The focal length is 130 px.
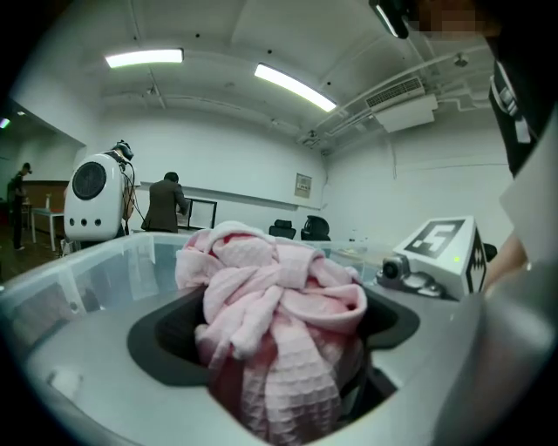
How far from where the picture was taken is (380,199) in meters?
2.04

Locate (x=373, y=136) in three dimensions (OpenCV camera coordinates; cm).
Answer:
(188.1, -177.3, 209.9)

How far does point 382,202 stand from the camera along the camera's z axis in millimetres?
2002

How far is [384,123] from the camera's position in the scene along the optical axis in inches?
58.53

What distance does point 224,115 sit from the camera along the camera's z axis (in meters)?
2.17

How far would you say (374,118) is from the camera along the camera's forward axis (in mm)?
1910

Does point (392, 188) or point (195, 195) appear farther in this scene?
point (195, 195)

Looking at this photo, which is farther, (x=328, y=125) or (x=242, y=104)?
(x=328, y=125)

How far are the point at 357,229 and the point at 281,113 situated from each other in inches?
110.93

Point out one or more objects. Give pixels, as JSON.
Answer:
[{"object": "white machine", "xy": [91, 196]}]

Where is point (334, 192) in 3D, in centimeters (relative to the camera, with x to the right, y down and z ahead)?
(126.4, -70.8, 302.9)

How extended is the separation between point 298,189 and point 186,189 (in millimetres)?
2431

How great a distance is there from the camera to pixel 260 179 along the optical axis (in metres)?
2.69

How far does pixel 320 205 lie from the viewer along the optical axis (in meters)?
3.40

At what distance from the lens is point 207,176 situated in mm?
2246

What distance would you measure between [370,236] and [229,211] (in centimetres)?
278.6

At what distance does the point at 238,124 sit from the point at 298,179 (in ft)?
6.01
